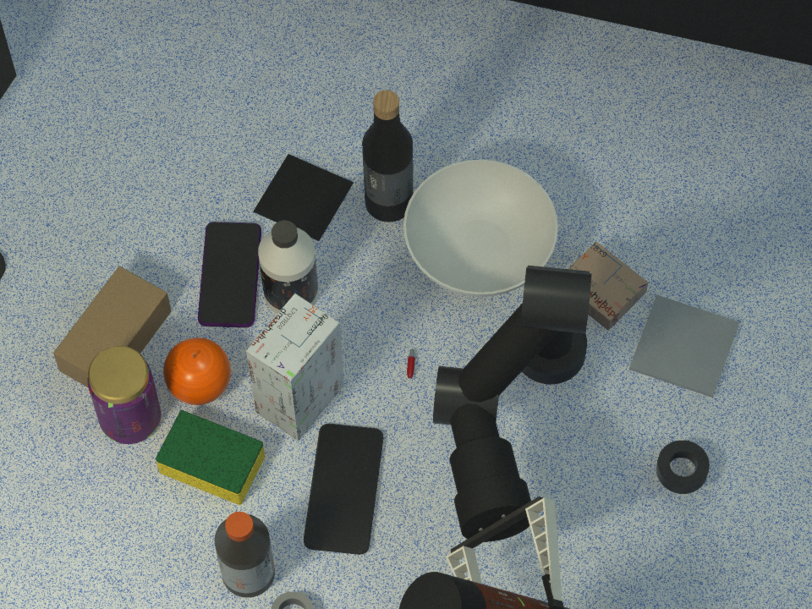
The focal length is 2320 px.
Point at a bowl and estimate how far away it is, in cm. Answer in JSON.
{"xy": [480, 227], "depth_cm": 284.8}
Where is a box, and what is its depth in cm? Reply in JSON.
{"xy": [113, 322], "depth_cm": 273.8}
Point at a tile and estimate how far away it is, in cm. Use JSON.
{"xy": [684, 346], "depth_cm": 276.9}
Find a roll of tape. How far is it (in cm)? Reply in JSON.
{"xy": [688, 453], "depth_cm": 269.6}
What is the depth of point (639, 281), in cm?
278.5
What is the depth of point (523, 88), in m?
2.944
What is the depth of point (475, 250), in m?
2.833
